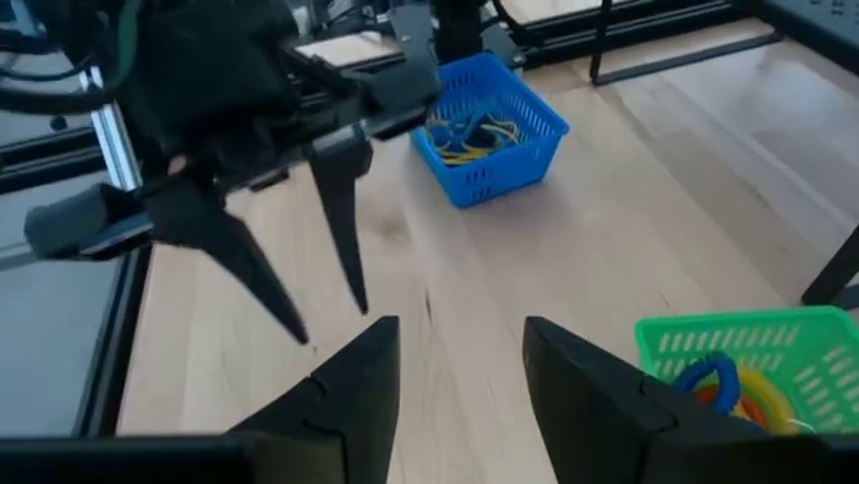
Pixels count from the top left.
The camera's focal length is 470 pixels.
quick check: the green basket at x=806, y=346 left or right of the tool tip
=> right
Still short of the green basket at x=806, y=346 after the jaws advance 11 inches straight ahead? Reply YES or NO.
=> NO
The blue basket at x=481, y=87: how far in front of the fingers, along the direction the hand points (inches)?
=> ~17 inches
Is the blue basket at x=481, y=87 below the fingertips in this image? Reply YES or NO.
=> NO
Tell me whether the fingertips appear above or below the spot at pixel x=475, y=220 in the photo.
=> below
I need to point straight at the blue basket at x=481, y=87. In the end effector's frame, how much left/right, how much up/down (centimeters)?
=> right 5 centimeters and up 5 centimeters
